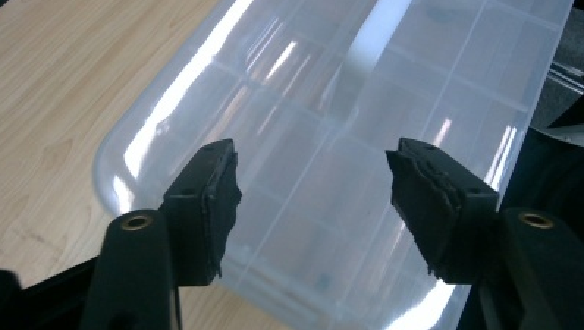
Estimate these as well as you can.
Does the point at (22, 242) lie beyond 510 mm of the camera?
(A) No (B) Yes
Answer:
A
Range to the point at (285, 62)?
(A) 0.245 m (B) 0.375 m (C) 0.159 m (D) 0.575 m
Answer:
B
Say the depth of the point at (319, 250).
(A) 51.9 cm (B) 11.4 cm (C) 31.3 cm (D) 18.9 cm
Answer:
C
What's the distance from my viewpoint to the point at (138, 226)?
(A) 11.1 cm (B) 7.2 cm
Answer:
B
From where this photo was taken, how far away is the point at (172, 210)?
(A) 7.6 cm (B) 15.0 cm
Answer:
A
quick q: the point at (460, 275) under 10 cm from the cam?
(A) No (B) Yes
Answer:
B
